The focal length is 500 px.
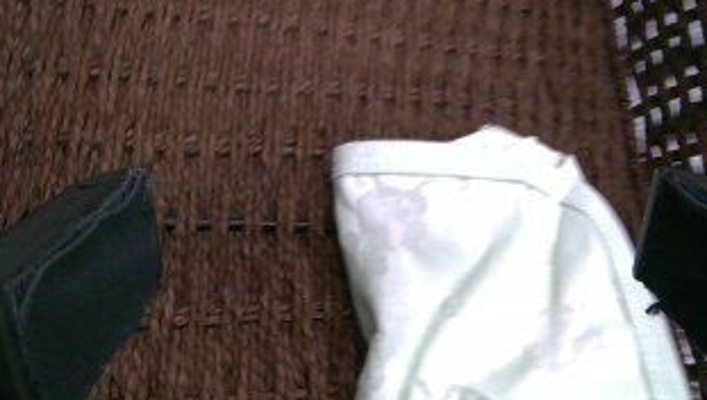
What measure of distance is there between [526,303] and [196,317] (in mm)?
104

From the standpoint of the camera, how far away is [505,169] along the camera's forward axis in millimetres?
170

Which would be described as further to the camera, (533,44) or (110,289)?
(533,44)

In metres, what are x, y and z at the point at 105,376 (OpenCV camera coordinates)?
(-0.072, 0.051, 0.145)

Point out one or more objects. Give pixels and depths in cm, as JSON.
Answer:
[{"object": "folded pale cloth", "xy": [487, 296], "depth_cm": 15.6}]

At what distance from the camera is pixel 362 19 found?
0.199m

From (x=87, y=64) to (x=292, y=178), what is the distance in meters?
0.080

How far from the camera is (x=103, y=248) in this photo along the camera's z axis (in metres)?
0.074

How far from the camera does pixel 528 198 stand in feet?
0.555

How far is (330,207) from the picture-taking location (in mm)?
176

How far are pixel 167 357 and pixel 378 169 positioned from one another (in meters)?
0.087

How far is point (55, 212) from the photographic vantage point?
74mm

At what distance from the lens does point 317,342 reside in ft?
0.528

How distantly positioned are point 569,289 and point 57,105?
17.8 centimetres

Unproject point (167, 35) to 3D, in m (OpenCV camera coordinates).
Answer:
(-0.067, -0.060, 0.178)

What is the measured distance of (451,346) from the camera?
14.9 cm

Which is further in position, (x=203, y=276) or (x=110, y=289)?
(x=203, y=276)

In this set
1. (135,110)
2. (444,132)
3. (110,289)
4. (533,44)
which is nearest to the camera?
(110,289)
